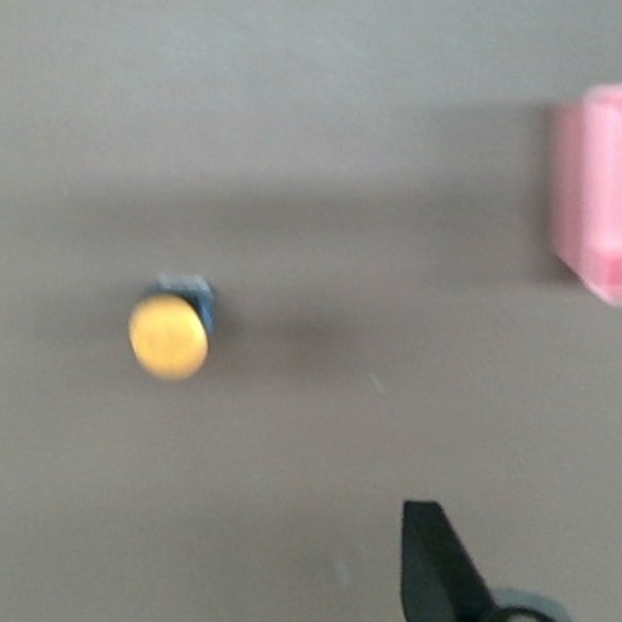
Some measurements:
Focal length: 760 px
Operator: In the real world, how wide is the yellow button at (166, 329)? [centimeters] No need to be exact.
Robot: About 4cm
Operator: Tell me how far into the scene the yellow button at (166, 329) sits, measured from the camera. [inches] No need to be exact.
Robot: About 16in
